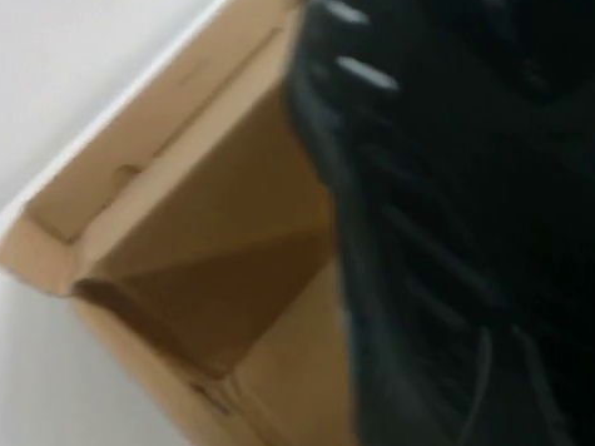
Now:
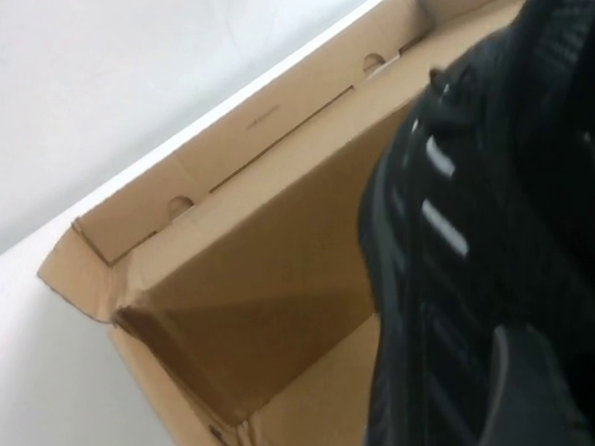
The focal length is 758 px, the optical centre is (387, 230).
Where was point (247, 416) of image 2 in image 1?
[229, 368]
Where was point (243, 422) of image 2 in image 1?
[227, 374]
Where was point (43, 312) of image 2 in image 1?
[10, 301]
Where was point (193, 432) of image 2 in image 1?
[171, 388]
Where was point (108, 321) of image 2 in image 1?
[68, 295]
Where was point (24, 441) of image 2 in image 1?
[16, 428]
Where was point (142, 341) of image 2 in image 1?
[107, 311]
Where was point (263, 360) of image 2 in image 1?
[234, 310]
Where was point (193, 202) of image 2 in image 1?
[139, 169]
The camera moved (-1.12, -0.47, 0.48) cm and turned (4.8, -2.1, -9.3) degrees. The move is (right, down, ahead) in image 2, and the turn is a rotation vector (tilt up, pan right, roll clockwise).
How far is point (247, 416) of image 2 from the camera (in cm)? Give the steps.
Same point in image 1: (229, 368)
Lens distortion: small
With the camera's turn undone = (229, 368) rotated by (-4.8, 2.1, 9.3) degrees = (230, 408)
Parallax in x = 230 - 247 = -17 px
Pixels from centre = 230 - 387 = -157 px
Depth = (focal length × move right - pixels from centre × move ahead) / parallax = (758 × (-1.12) - (-157) × 0.48) / (-17) = (-848.96 - (-75.36)) / (-17) = -773.6 / (-17) = 45.5 cm
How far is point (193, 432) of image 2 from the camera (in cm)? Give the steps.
Same point in image 1: (171, 388)
Lens distortion: small
With the camera's turn undone = (171, 388) rotated by (-4.8, 2.1, 9.3) degrees = (169, 418)
Parallax in x = 169 - 193 = -24 px
Pixels from centre = 169 - 387 = -218 px
Depth = (focal length × move right - pixels from centre × move ahead) / parallax = (758 × (-1.12) - (-218) × 0.48) / (-24) = (-848.96 - (-104.64)) / (-24) = -744.32 / (-24) = 31.0 cm
